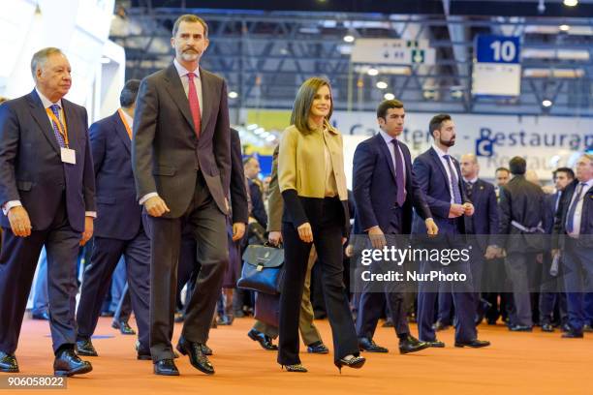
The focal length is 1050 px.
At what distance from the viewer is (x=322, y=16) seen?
24344 mm

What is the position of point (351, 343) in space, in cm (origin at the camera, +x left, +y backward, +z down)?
(-26, -496, 69)

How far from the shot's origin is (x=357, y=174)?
641cm

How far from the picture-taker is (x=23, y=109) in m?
4.86

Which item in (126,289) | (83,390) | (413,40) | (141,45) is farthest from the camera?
(141,45)

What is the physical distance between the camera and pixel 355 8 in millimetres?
19500

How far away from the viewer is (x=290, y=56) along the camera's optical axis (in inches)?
1112

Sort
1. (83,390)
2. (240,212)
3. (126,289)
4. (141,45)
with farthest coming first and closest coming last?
(141,45), (126,289), (240,212), (83,390)

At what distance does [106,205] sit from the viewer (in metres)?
5.98

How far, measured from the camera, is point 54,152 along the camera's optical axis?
484 centimetres

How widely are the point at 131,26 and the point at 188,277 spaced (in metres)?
21.6

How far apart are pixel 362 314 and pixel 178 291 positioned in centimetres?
119

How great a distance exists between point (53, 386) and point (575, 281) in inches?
247

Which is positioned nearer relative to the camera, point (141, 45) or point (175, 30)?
point (175, 30)

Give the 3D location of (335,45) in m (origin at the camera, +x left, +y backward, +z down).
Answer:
(-1.13, -29.98, -4.35)

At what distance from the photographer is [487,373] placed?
563 cm

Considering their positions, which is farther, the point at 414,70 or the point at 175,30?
the point at 414,70

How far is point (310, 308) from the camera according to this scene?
660 centimetres

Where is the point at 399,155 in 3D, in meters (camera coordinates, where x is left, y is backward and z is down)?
(-0.65, -6.57, -0.26)

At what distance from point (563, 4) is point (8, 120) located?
1708cm

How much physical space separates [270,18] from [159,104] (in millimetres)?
20106

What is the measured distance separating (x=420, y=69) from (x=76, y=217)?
2729 centimetres

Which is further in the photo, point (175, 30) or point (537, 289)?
point (537, 289)
